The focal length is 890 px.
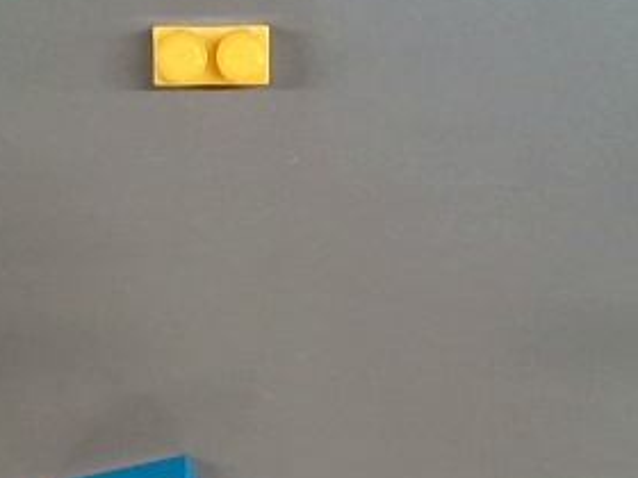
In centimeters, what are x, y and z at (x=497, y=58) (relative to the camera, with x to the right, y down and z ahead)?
(10.2, -10.4, 53.7)

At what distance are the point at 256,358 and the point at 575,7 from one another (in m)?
0.280

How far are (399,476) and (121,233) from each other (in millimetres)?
250

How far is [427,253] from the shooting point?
22.12 inches

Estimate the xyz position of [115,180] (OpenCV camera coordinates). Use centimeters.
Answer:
(-12.2, -3.5, 52.2)

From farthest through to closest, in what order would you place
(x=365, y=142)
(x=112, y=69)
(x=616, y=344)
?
(x=616, y=344), (x=365, y=142), (x=112, y=69)

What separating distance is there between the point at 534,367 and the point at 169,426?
24.1cm

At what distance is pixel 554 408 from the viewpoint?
0.602 m

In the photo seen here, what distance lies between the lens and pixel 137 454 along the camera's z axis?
568 mm

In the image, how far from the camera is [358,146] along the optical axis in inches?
21.20

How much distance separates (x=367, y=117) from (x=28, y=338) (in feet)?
0.818

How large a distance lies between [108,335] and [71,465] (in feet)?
0.316

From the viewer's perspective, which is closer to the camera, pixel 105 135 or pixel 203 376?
pixel 105 135

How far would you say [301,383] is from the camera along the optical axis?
0.572 m

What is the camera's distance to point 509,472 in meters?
0.610

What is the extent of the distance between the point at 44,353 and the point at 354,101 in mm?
247

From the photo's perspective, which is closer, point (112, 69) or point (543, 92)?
point (112, 69)

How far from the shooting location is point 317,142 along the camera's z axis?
535 mm

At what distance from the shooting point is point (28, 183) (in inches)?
20.26

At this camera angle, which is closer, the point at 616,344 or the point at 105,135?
the point at 105,135

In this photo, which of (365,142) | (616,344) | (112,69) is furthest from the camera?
(616,344)

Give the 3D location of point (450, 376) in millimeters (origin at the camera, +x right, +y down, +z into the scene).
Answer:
(84, 91, 585)

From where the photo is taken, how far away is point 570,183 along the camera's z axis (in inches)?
22.18
